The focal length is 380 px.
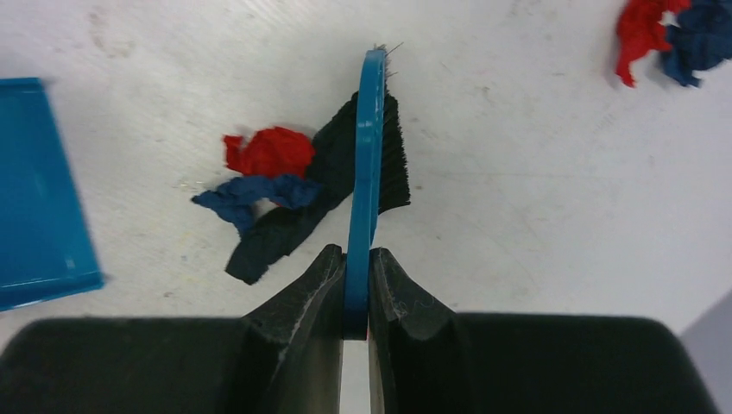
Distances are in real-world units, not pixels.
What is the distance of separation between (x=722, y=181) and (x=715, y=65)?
0.116m

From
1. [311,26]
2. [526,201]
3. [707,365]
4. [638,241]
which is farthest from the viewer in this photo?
[707,365]

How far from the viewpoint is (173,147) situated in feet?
0.721

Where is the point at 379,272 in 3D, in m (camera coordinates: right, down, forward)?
(0.005, 0.019, 0.108)

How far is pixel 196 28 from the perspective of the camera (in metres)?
0.198

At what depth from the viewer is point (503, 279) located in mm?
296

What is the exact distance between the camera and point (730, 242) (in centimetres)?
31.9

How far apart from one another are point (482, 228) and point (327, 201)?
0.118 metres

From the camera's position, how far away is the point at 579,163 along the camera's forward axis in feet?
0.872

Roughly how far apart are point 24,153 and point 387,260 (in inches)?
8.75

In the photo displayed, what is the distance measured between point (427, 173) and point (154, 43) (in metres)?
0.176

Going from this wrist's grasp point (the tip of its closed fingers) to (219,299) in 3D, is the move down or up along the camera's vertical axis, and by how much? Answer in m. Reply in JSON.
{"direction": "down", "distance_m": 0.048}

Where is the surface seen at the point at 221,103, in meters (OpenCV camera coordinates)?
(-0.081, -0.059, 0.214)

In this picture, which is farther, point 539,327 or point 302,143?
point 302,143

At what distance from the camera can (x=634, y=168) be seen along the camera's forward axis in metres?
0.275

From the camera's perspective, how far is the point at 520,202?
27.0 centimetres

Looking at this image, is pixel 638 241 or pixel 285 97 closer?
pixel 285 97

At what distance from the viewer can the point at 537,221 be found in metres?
0.279

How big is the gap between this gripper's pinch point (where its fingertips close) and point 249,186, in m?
0.102

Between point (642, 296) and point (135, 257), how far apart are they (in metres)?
0.408

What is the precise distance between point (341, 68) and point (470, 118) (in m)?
0.088

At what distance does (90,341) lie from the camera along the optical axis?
0.031m

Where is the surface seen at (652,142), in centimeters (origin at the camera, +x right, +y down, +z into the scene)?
(21.0, -4.6, 26.9)

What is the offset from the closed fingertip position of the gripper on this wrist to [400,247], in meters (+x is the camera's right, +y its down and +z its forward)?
(0.030, 0.011, 0.120)

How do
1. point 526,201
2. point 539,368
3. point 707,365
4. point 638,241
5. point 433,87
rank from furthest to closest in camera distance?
point 707,365 > point 638,241 > point 526,201 > point 433,87 > point 539,368

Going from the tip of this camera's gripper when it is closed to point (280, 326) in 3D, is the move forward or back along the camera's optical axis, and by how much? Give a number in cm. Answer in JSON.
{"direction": "back", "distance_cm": 7.8}

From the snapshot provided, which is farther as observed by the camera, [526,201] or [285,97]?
[526,201]
